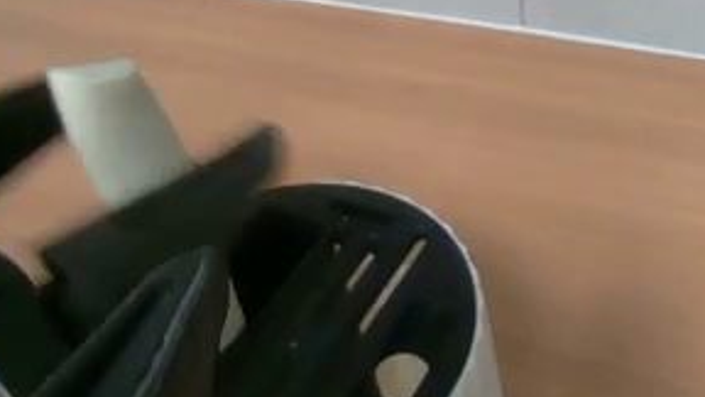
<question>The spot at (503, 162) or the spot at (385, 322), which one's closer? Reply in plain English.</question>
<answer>Looking at the spot at (385, 322) and the spot at (503, 162), the camera sits closer to the spot at (385, 322).</answer>
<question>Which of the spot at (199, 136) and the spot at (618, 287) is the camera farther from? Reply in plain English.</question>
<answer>Of the pair the spot at (199, 136) and the spot at (618, 287), the one farther out is the spot at (199, 136).</answer>
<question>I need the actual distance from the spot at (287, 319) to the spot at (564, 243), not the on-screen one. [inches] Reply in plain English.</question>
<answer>From the spot at (287, 319) to the spot at (564, 243) it is 11.1 inches.</answer>
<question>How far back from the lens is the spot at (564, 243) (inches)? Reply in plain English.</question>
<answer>Along the camera's viewing axis, the spot at (564, 243) is 20.3 inches out.</answer>
